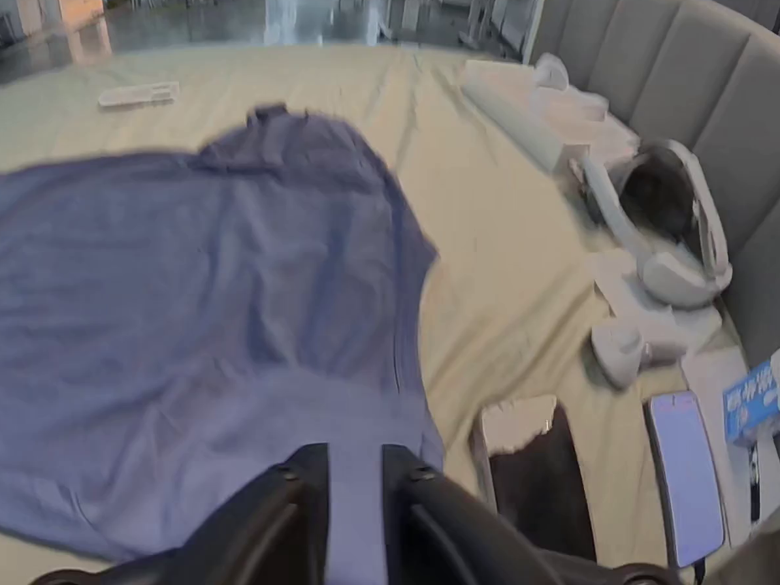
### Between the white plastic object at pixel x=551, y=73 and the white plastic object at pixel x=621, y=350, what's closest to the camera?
white plastic object at pixel x=621, y=350

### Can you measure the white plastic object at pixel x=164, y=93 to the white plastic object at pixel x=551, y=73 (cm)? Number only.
66.5

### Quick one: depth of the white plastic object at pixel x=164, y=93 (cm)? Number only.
56.2

